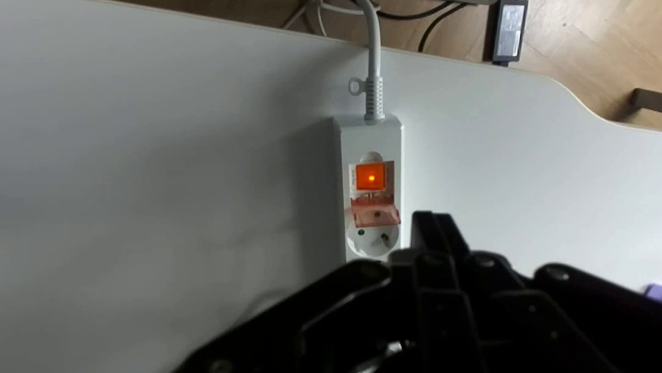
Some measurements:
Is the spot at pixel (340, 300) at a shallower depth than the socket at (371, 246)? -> Yep.
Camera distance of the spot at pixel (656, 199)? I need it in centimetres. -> 40.0
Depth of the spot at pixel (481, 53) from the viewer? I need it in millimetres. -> 1101
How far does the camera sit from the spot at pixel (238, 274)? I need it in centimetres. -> 39.3
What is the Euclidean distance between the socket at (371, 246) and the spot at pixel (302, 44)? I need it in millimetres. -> 161
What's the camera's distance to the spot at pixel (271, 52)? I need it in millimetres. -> 333
